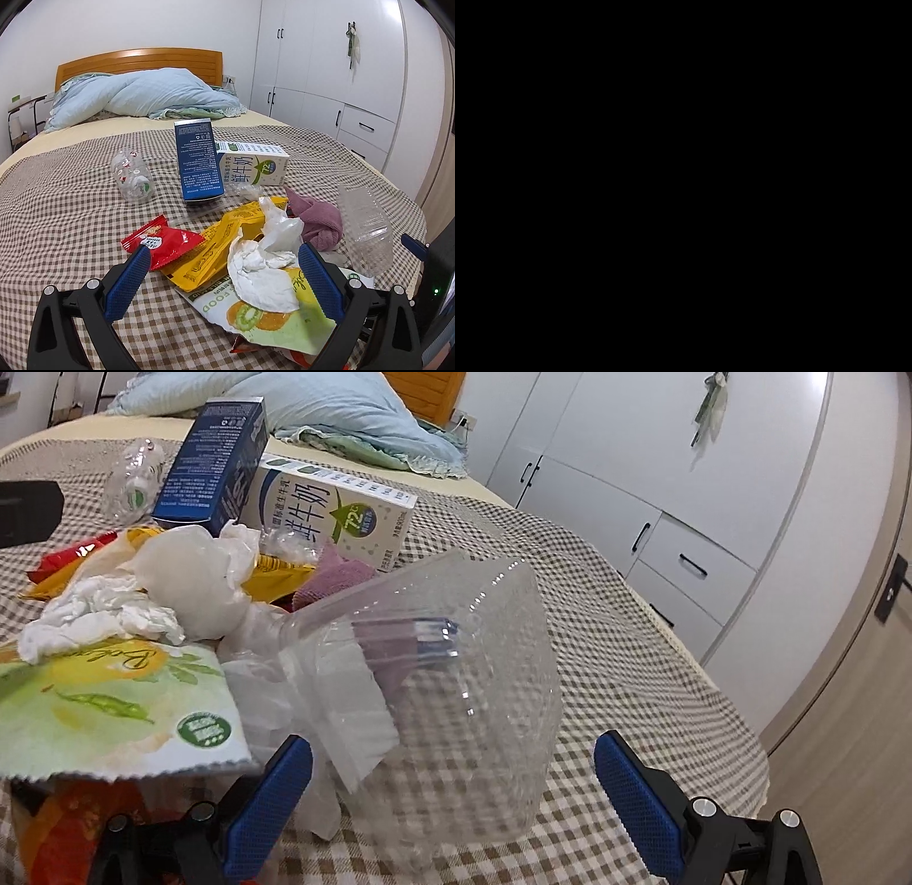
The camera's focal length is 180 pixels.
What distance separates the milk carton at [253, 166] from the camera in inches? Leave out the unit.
14.5
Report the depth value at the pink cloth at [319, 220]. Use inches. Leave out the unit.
8.5
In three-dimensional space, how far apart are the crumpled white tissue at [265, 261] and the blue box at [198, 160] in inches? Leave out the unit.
7.0
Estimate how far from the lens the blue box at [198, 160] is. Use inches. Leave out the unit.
10.9
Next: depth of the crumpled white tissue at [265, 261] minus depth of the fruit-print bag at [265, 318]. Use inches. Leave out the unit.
2.3
